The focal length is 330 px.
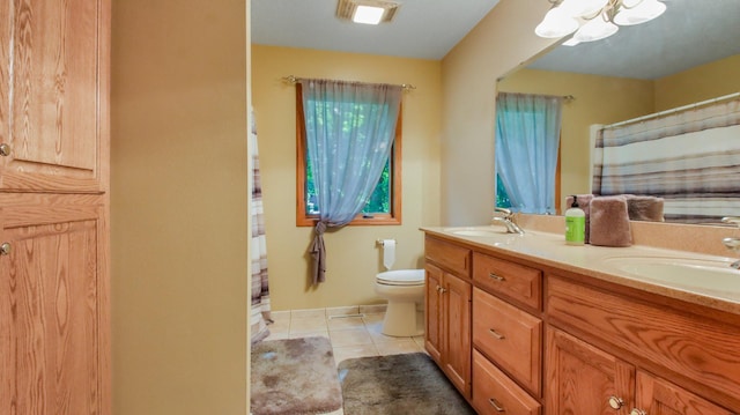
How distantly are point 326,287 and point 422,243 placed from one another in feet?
3.17

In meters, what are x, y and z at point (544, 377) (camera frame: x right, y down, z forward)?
(0.57, 0.56, 1.08)

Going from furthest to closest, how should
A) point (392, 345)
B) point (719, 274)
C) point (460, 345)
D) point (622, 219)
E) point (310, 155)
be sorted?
1. point (310, 155)
2. point (392, 345)
3. point (460, 345)
4. point (622, 219)
5. point (719, 274)

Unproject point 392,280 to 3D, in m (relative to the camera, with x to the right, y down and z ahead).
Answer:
(0.17, 0.54, 2.42)

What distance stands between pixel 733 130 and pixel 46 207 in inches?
79.3

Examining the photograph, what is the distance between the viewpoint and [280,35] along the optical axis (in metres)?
2.58

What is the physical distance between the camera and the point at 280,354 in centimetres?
217

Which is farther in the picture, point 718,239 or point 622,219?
point 622,219

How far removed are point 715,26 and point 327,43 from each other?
2319 millimetres

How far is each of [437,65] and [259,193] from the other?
199cm

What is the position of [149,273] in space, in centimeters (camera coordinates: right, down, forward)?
(-75, 22, 111)

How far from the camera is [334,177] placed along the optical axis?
2791 mm

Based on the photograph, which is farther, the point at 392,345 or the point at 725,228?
the point at 392,345

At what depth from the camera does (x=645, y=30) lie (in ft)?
4.47

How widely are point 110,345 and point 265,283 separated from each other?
1546 mm

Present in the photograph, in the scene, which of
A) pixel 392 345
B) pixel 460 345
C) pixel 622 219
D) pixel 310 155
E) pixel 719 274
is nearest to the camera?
pixel 719 274

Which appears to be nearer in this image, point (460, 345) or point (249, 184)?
point (249, 184)

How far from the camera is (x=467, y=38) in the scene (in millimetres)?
2580

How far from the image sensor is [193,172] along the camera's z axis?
3.69 feet

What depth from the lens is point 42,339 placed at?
788mm

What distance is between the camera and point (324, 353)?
2.18m

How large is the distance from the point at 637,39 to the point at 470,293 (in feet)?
4.32

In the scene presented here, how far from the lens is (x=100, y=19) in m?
1.00
